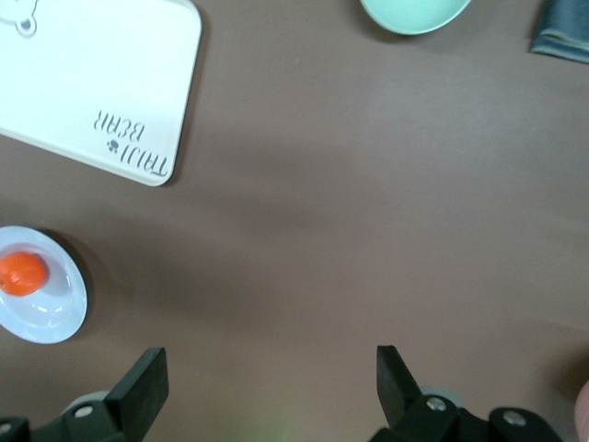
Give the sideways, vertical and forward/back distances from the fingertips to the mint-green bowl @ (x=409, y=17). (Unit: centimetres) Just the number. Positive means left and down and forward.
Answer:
-15.1, -27.5, 29.7
